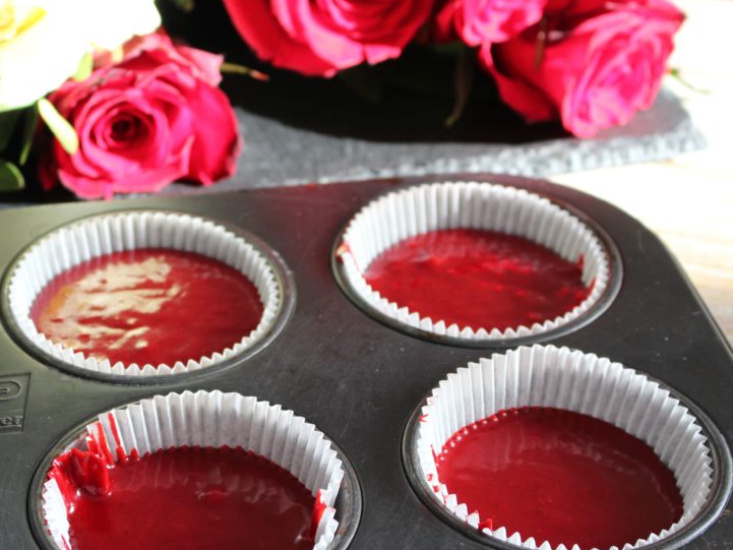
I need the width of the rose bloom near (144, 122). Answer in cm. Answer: Around 5.6 cm.
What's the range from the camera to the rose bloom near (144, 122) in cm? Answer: Around 56.7 cm.
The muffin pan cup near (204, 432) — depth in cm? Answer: Around 49.3 cm.
